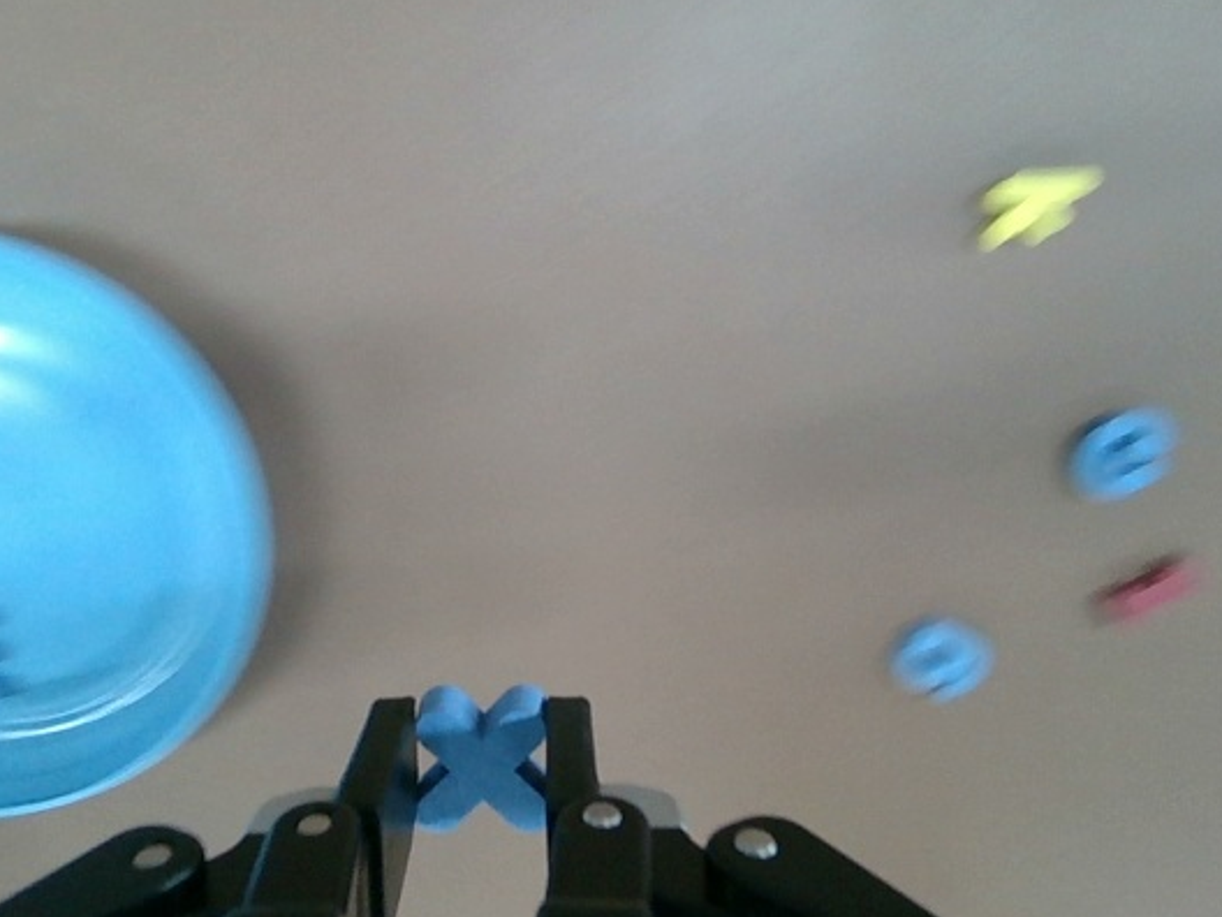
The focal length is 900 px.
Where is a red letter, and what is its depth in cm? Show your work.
Position in the image: (1144, 589)
Edge pixels: (1110, 610), (1195, 567)
Apparent span = √((1195 − 1110)² + (610 − 567)²) = 95 px
Physical span ≈ 3.9 cm
Depth = focal length × physical span / apparent span = 900 × 3.9 / 95 = 36.9 cm
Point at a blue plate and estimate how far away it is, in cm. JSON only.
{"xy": [70, 441], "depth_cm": 30.2}
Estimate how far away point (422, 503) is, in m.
0.324
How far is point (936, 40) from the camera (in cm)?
30.4
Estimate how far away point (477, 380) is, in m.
0.316
